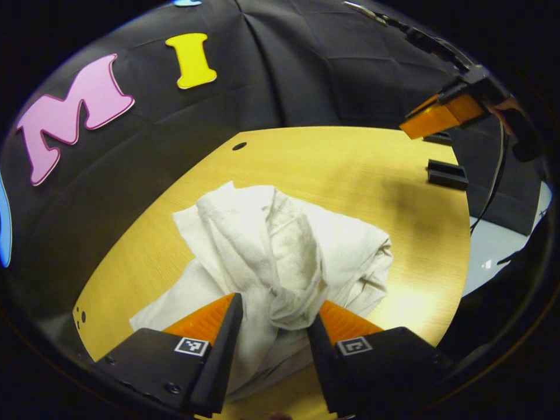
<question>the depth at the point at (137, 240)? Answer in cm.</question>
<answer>33.9 centimetres</answer>
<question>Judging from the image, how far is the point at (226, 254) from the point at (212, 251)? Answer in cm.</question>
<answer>1.8 centimetres</answer>
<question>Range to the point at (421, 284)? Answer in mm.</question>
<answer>138 millimetres</answer>
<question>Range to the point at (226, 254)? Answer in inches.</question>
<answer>5.0 inches</answer>
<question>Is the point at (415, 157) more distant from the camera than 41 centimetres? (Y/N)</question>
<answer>N</answer>
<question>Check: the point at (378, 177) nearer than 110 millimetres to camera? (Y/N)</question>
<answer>N</answer>
